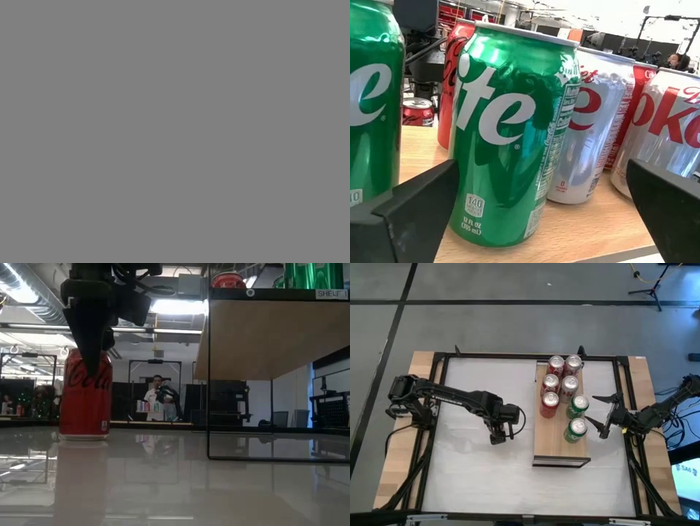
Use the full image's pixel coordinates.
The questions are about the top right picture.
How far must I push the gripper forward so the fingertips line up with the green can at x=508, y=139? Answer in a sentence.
Looking down the gripper's axis, the fingertips are behind the green can at x=508, y=139 by 9 millimetres.
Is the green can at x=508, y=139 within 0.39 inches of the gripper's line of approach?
no
